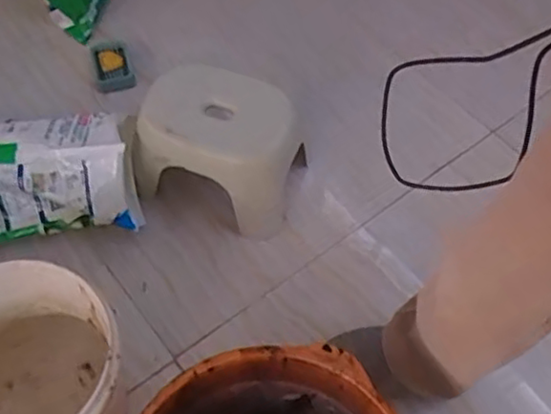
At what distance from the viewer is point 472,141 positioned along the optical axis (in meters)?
1.384

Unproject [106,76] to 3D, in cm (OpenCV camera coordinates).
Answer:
(-37.3, -28.9, 144.0)

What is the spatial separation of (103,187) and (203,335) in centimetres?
31.1

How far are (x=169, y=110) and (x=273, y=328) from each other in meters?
0.421

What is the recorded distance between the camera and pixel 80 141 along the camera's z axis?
1169 mm

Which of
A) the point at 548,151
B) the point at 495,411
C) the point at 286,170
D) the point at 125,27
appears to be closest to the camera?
the point at 548,151

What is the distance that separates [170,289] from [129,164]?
243 mm

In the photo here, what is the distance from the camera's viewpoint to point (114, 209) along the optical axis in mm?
1168

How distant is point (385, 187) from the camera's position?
4.191 ft

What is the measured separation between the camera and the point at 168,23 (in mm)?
1605

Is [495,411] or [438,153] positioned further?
[438,153]

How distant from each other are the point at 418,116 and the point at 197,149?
50.9 centimetres

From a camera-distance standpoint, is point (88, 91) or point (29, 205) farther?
point (88, 91)

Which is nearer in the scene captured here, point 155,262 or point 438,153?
point 155,262

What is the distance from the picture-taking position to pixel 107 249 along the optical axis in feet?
3.950

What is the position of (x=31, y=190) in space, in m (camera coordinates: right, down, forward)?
(-0.429, -0.029, 1.146)

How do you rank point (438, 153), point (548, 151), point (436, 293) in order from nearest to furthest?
point (548, 151)
point (436, 293)
point (438, 153)

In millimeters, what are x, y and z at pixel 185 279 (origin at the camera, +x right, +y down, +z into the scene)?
(-163, 132, 1193)

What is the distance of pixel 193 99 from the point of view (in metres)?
1.164

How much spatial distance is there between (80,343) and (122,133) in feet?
1.274

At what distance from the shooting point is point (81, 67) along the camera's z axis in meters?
1.446

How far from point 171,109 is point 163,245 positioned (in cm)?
25.4

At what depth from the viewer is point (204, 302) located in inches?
45.85
